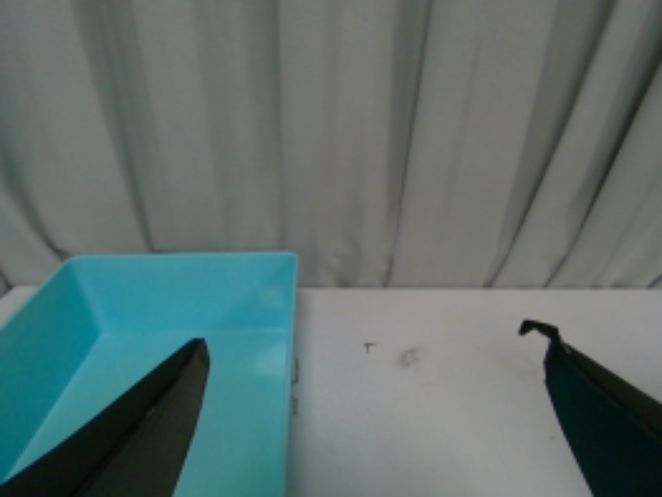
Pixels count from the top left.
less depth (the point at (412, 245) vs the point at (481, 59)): point at (481, 59)
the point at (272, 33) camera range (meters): 0.372
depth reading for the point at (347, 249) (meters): 0.510
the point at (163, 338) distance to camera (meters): 0.471
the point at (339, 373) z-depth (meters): 0.434
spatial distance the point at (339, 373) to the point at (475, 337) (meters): 0.172
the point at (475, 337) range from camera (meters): 0.488
